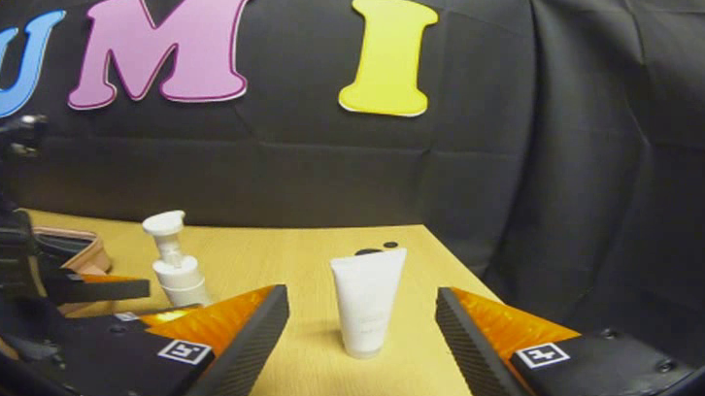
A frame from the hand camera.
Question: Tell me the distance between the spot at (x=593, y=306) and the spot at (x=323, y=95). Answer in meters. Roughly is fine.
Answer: around 0.77 m

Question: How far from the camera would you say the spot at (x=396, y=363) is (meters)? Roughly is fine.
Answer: around 0.26 m

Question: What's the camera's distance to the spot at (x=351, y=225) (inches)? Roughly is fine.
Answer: around 24 in

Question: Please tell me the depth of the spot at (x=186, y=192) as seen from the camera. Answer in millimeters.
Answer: around 520 mm

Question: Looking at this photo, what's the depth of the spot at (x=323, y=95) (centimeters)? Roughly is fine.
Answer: around 50 cm

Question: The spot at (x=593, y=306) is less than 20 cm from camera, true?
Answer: nope

